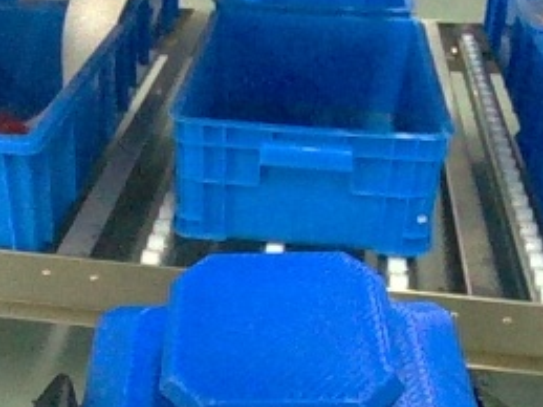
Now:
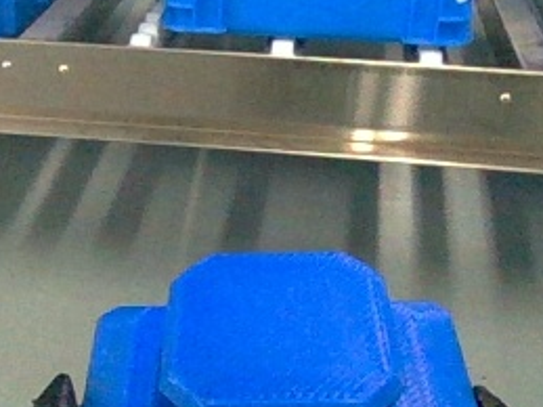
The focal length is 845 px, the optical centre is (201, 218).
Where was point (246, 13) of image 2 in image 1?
[244, 225]
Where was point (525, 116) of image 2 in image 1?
[471, 329]
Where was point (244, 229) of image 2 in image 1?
hidden
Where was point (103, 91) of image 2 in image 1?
[126, 296]
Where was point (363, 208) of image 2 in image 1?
hidden
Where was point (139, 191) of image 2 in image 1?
hidden
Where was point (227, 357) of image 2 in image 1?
on the gripper
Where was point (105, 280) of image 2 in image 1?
out of view
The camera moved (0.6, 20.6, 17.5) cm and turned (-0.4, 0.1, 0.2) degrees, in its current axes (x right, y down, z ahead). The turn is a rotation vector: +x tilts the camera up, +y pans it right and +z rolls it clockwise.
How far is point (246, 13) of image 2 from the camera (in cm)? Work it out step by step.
Match in image 1: (244, 225)
Lens distortion: small
Corrected for the turn = (244, 225) rotated by (0.4, -0.1, -0.2) degrees = (243, 219)
Shift in y = 219 − 13 = 206 px
Pixels from centre = 219 − 218 = 1 px
Depth = (focal length × move down − pixels from centre × move ahead) ÷ shift = (845 × 20.6 − 1 × 17.5) ÷ 206 = (17407 − 17.5) ÷ 206 = 17389.5 ÷ 206 = 84.4 cm
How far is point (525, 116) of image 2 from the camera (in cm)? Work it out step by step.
Match in image 1: (471, 329)
Lens distortion: small
Corrected for the turn = (471, 329) rotated by (0.4, -0.1, -0.2) degrees = (470, 322)
Shift in y = 322 − 116 = 206 px
Pixels from centre = 322 − 218 = 104 px
Depth = (focal length × move down − pixels from centre × move ahead) ÷ shift = (845 × 20.6 − 104 × 17.5) ÷ 206 = (17407 − 1820) ÷ 206 = 15587 ÷ 206 = 75.7 cm
